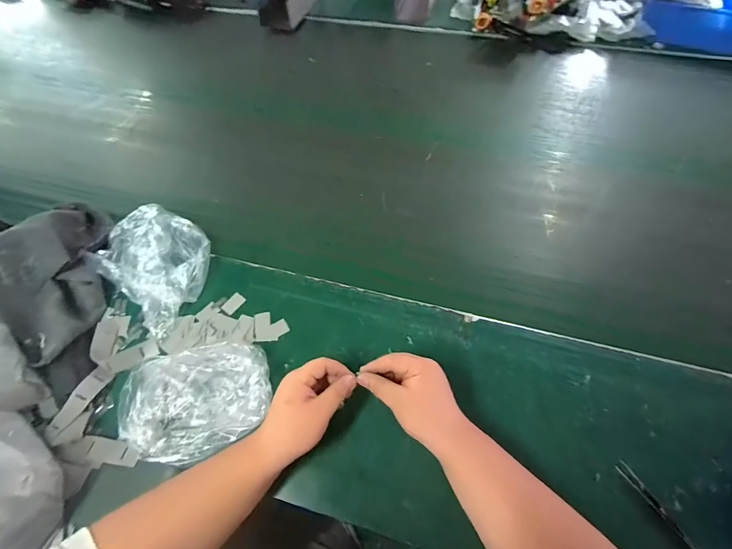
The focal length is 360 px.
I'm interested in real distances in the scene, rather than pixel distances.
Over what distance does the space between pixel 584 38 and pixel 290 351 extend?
3.292ft

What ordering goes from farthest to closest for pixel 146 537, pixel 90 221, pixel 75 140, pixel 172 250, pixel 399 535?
pixel 75 140 → pixel 90 221 → pixel 172 250 → pixel 399 535 → pixel 146 537

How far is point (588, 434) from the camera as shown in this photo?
1.457ft

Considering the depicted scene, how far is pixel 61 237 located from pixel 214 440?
1.384ft

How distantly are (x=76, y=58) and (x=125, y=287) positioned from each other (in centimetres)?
97.3

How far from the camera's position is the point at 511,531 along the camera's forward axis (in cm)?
37.2

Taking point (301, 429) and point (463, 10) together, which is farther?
point (463, 10)

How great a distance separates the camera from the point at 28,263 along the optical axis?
56.6cm

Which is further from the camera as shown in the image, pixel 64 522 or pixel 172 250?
pixel 172 250

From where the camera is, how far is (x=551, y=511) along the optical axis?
371 millimetres

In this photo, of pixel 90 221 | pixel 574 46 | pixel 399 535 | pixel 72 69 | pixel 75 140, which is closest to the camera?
pixel 399 535

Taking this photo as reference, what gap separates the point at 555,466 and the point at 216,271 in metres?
0.553

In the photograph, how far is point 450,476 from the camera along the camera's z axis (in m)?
0.399

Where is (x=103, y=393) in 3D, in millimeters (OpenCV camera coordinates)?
(-359, 164, 503)

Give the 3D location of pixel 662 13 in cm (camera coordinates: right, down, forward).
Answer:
(71.7, -63.2, 86.8)

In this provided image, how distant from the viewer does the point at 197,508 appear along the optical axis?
1.231ft

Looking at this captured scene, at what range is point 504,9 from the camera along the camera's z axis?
38.70 inches

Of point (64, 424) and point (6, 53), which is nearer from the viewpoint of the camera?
point (64, 424)

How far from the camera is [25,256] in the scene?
0.564m

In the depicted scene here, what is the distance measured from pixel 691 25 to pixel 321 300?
1088 mm

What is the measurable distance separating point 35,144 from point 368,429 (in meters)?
1.682

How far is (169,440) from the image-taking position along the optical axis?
1.510ft

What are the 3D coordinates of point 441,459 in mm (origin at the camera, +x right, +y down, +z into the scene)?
(84, 205, 404)
